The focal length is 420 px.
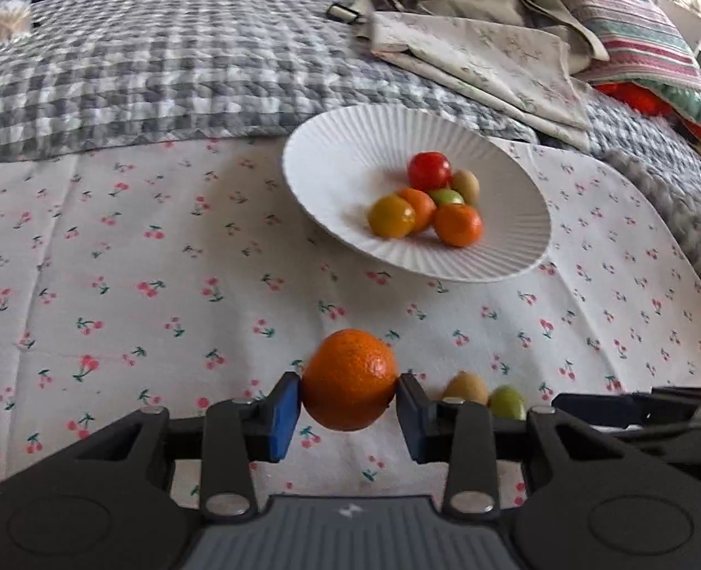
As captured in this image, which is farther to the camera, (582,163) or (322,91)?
(582,163)

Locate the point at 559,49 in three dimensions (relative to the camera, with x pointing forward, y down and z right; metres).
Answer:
(0.499, -0.356, 0.318)

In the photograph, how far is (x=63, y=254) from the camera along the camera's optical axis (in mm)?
243

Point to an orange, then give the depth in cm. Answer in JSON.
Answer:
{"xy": [349, 379], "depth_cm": 13.4}

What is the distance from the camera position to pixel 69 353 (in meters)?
0.20

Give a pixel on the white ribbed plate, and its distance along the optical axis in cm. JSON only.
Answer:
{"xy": [332, 160], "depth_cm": 32.6}

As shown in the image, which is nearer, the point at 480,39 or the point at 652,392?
the point at 652,392

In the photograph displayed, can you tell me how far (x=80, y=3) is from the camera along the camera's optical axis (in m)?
0.47

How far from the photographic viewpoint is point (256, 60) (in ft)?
1.17

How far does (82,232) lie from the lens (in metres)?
0.26

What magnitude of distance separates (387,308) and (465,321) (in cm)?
5.5

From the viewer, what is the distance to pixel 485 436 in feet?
0.27

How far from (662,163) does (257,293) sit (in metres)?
0.68

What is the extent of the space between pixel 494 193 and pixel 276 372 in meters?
0.24

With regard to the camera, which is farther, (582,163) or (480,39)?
(480,39)

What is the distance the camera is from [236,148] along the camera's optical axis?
0.34 metres

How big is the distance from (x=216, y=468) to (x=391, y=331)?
19.5 centimetres

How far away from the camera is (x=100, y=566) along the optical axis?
41 mm

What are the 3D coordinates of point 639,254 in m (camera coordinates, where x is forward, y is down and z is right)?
(0.355, -0.031, 0.301)

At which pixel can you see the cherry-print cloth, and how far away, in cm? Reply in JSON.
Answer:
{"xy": [75, 255], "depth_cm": 24.4}
